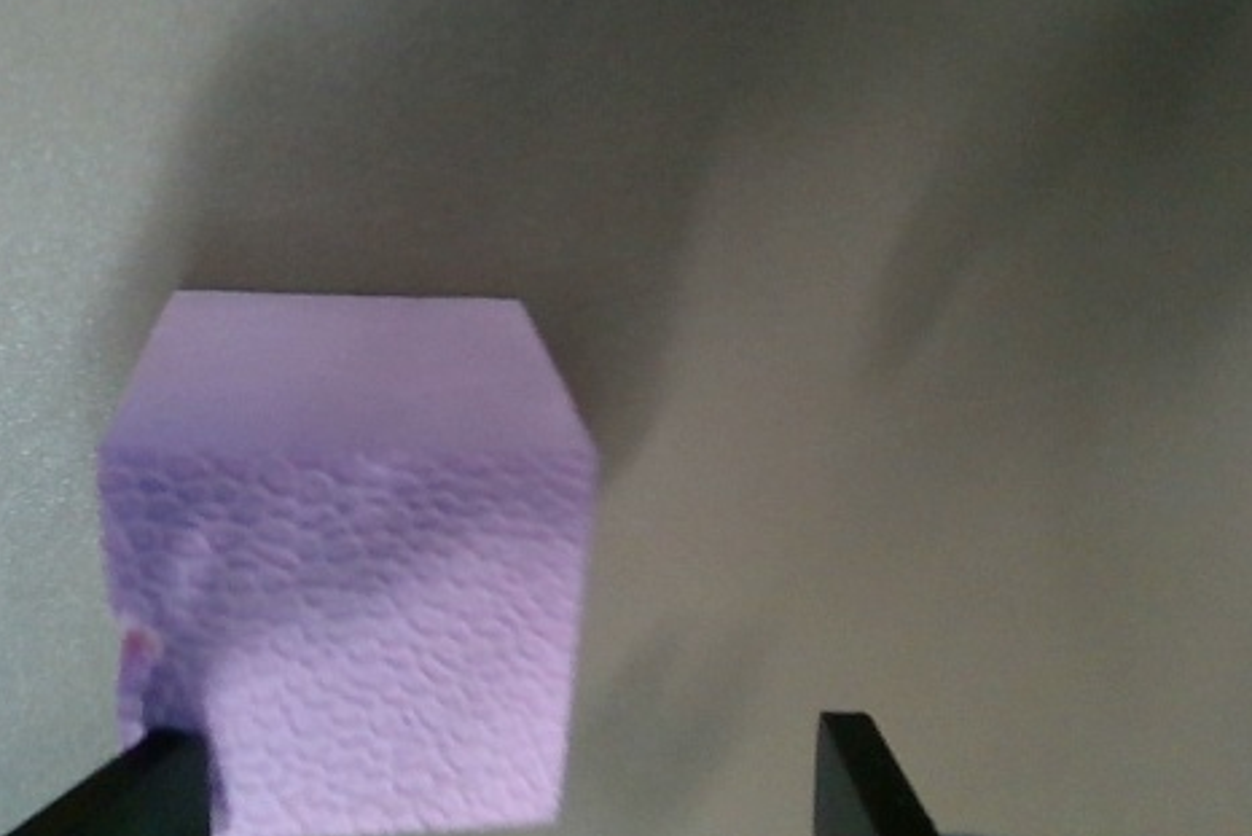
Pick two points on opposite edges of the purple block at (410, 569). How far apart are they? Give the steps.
Actual size ~ 5.8 cm
Endpoints: (108, 569), (581, 569)
Size in pixels = 581 - 108 = 473 px
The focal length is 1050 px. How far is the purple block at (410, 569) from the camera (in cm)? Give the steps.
Distance from the camera = focal length * actual size / size in pixels = 1050 * 5.8 / 473 = 12.9 cm
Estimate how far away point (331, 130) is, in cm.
17.0
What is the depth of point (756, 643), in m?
0.22
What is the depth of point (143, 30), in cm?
16.0
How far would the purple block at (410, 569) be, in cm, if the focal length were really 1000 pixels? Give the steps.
Distance from the camera = focal length * actual size / size in pixels = 1000 * 5.8 / 473 = 12.3 cm
